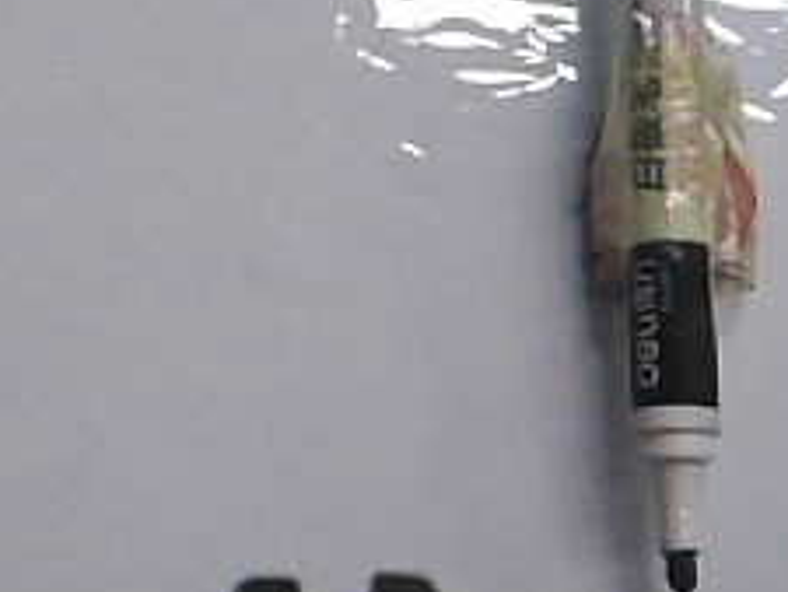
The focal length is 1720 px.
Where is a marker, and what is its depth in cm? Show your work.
Pixel: (660, 106)
Edges: (626, 207), (714, 205)
Size in the image = √((714 − 626)² + (207 − 205)²) = 88 px
Actual size ≈ 1.5 cm
Distance from the camera = focal length × actual size ÷ size in the image = 1720 × 1.5 ÷ 88 = 29.3 cm
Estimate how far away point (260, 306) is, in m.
0.308
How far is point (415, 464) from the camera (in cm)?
30.0
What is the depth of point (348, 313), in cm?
30.9
